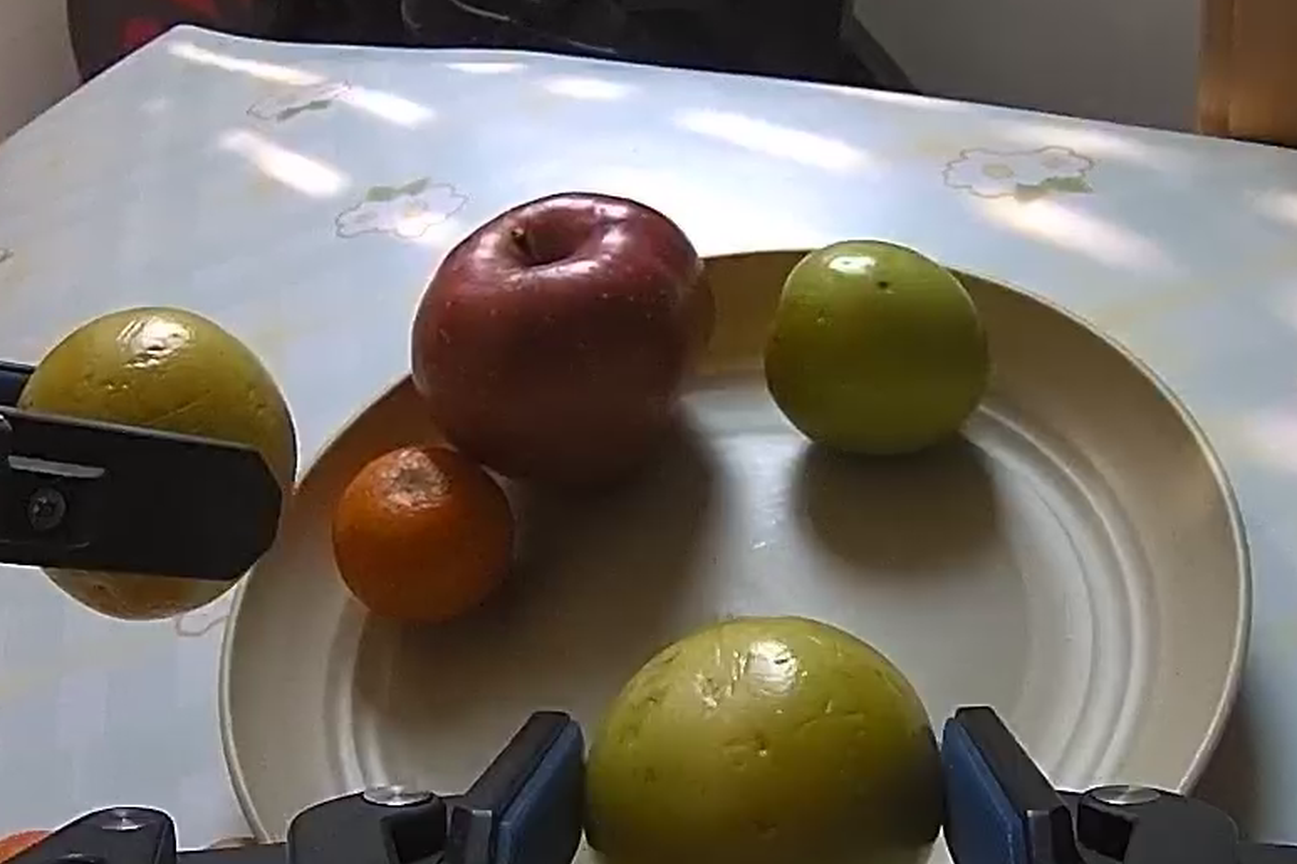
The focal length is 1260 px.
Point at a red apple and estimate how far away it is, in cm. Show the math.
Location: (554, 338)
Opposite edges: (503, 472), (610, 199)
Apparent span = sqrt((610 - 503)**2 + (472 - 199)**2) = 293 px
True span ~ 6.3 cm
Distance from the camera = focal length * true span / apparent span = 1260 * 6.3 / 293 = 27.1 cm
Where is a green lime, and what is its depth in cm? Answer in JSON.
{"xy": [759, 769], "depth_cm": 12.7}
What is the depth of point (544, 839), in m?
0.12
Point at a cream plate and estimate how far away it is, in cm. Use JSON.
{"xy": [1057, 564], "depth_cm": 24.7}
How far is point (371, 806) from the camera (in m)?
0.10
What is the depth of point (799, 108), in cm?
42.6
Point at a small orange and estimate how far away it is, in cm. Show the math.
Location: (423, 519)
Opposite edges: (333, 534), (512, 534)
Apparent span = 512 - 333 = 179 px
True span ~ 3.7 cm
Distance from the camera = focal length * true span / apparent span = 1260 * 3.7 / 179 = 26.0 cm
